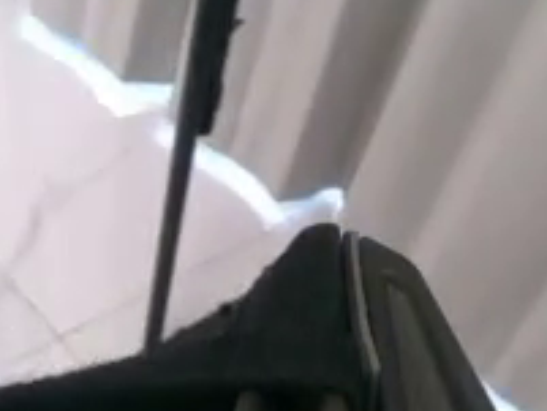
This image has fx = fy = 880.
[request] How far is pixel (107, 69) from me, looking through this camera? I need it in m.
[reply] Roughly 1.78 metres.
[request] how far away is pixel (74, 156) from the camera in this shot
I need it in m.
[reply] Roughly 1.58 metres.
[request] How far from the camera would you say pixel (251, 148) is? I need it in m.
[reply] Roughly 1.60 metres.
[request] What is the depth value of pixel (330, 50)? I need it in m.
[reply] Roughly 1.39 metres.
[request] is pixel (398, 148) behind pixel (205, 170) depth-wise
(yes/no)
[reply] No.
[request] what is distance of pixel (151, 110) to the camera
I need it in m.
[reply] Roughly 1.71 metres.
